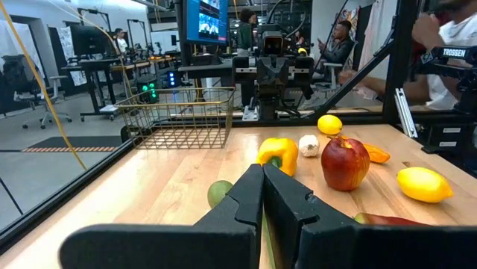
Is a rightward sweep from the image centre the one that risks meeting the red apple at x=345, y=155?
yes
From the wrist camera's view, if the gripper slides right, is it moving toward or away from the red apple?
toward
